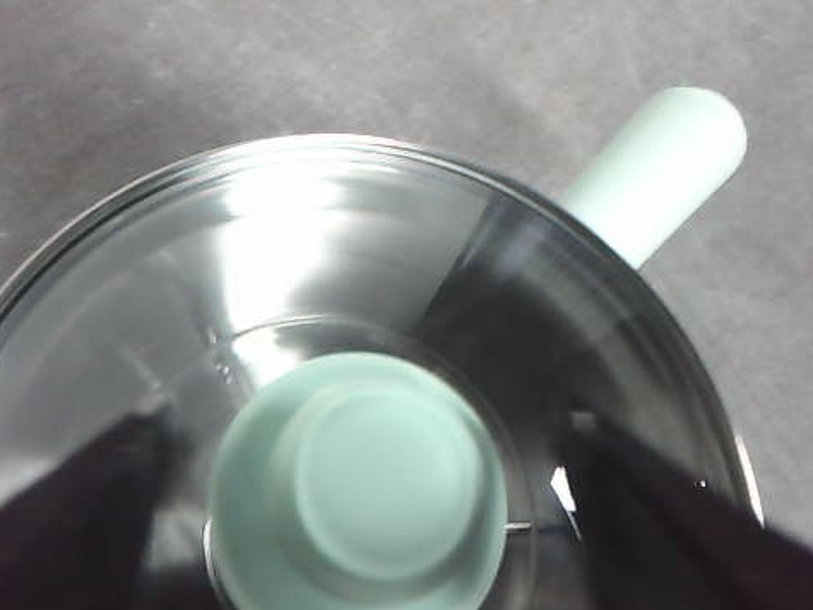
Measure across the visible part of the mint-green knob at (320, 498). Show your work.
True span ≈ 4.4 cm
Edge pixels: (209, 498), (507, 498)
Apparent span = 507 - 209 = 298 px
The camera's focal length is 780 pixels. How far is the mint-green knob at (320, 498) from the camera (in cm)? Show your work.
Depth = focal length * true span / apparent span = 780 * 4.4 / 298 = 11.5 cm
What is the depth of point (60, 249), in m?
0.15
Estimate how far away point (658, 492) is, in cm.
8.8
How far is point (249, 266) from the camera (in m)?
0.17
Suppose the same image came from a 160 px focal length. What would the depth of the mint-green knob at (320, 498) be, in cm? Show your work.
Depth = focal length * true span / apparent span = 160 * 4.4 / 298 = 2.4 cm
